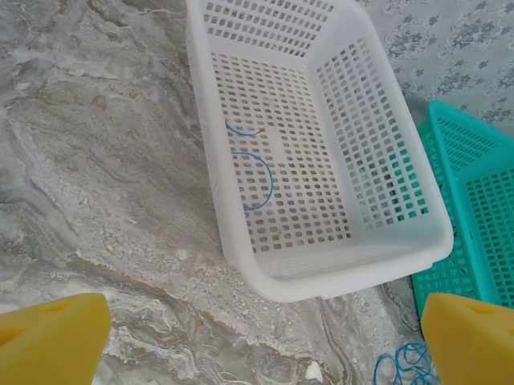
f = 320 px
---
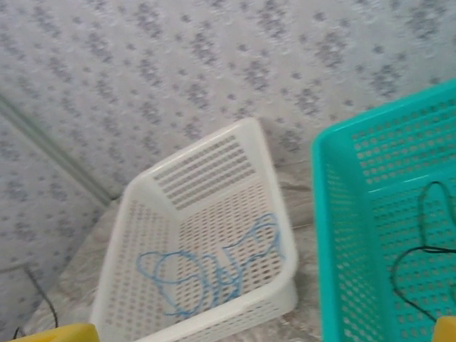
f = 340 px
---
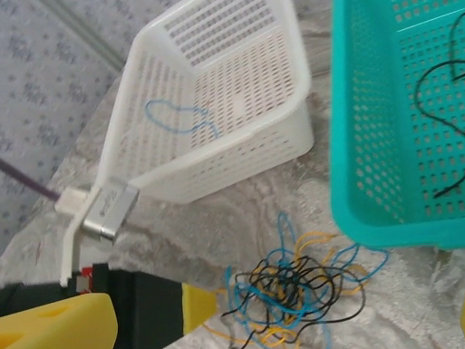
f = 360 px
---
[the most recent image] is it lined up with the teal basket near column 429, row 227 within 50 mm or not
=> no
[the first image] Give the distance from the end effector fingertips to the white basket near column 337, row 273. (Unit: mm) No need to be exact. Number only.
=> 162
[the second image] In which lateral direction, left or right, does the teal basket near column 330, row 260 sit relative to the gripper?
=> right
